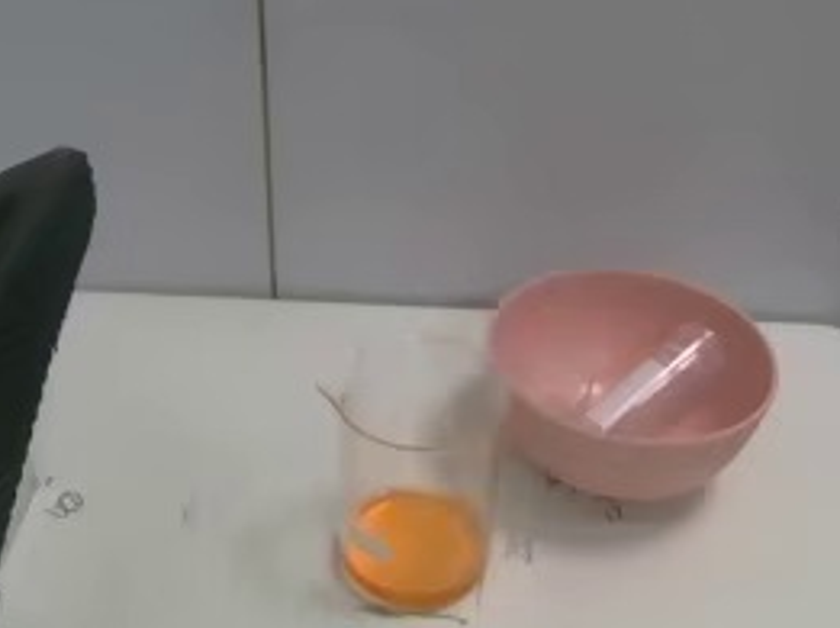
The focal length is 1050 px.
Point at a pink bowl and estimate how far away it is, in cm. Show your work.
Location: (584, 323)
Edge pixels: (506, 384), (774, 384)
Span in pixels = 774 - 506 = 268 px
True span: about 14.1 cm
Depth = focal length * true span / span in pixels = 1050 * 14.1 / 268 = 55.2 cm
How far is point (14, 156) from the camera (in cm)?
65.1
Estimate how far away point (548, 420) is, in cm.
49.8
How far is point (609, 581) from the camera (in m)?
0.504
